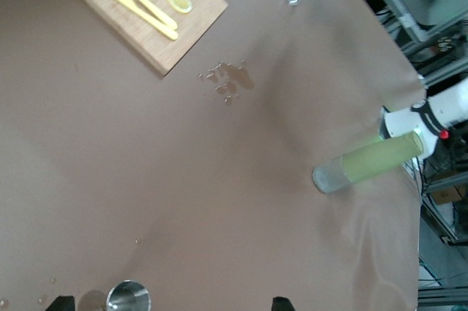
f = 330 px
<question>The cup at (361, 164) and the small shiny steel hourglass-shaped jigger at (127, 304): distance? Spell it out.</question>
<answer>Five hundred fifty-seven millimetres.</answer>
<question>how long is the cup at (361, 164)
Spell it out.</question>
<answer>Two hundred thirty-five millimetres.</answer>
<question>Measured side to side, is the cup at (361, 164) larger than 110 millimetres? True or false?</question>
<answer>False.</answer>
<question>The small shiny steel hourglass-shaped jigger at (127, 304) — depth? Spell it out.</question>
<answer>Four hundred thirty-five millimetres.</answer>
